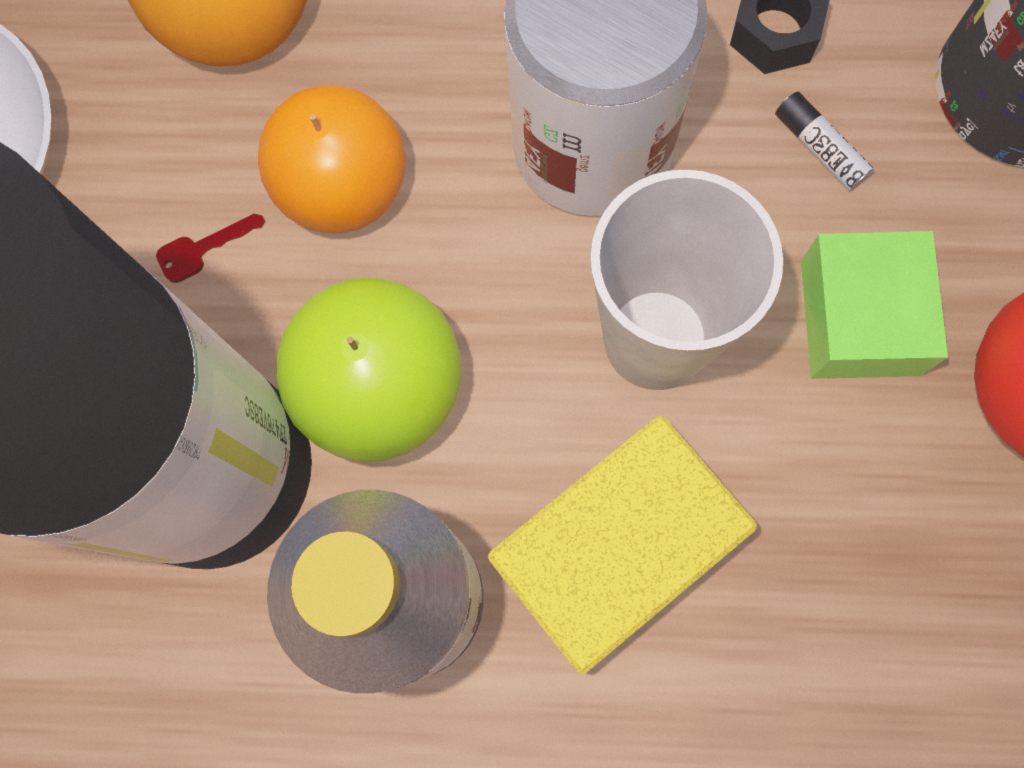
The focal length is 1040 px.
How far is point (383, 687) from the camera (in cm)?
33.5
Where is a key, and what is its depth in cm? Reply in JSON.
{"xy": [193, 252], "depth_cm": 47.3}
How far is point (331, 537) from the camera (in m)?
0.307
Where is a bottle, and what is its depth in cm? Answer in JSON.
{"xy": [373, 593], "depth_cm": 30.3}
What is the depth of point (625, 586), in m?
0.403
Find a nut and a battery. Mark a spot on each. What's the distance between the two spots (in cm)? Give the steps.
Nut: at (774, 44), depth ≈ 46.9 cm
Battery: at (824, 141), depth ≈ 46.5 cm
Offset across the image ≈ 5.0 cm
Depth offset = 46.9 − 46.5 = 0.4 cm
Straight-line distance = √(offset across the image² + depth offset²) = √(5.0² + 0.4²) = 5.0 cm
